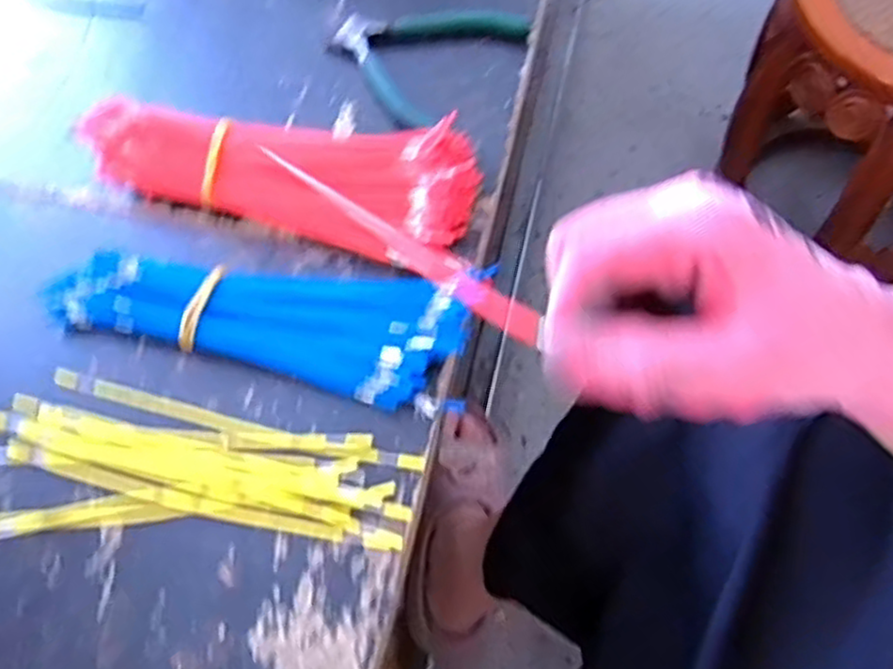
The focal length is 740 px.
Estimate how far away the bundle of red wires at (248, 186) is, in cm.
48.2
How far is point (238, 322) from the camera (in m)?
0.44
